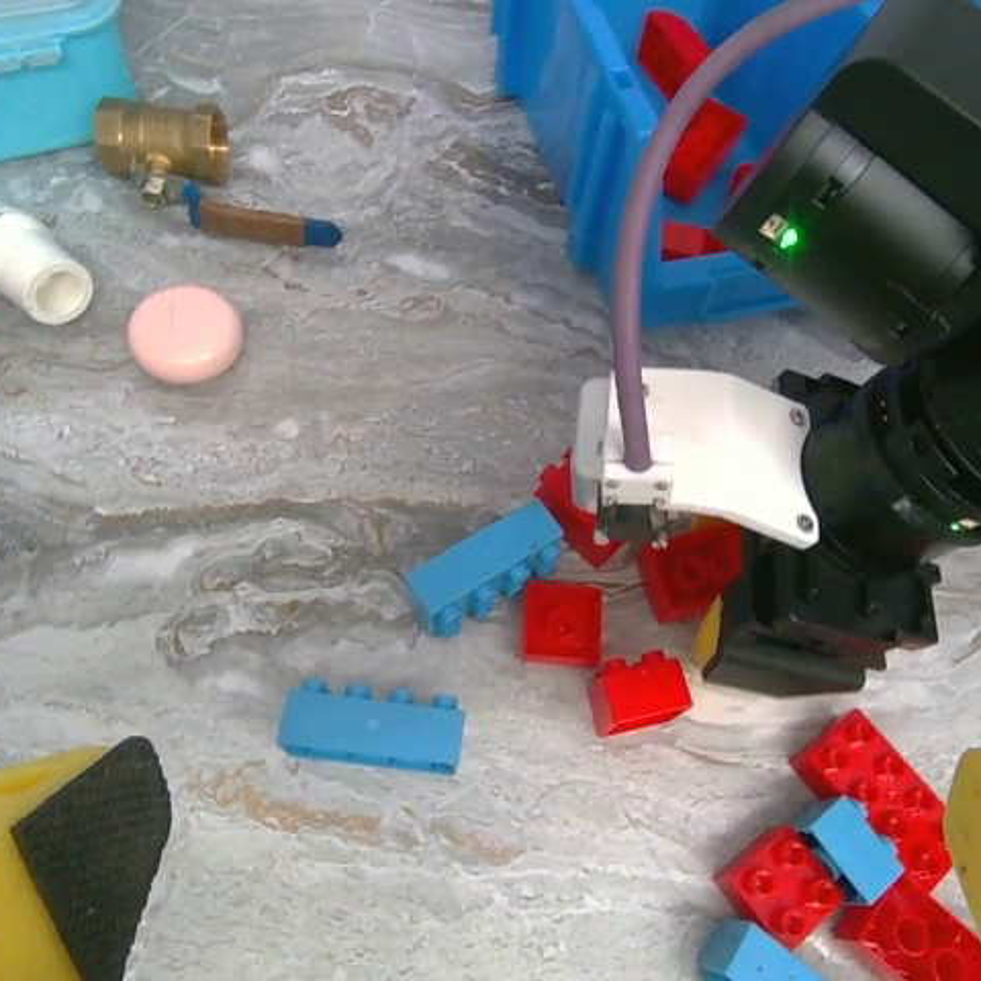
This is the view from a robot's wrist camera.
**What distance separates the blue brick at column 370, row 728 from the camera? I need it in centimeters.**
28.3 cm, roughly.

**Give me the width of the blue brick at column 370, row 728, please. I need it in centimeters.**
Around 2.3 cm across.

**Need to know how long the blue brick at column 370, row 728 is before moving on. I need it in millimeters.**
64 mm, roughly.

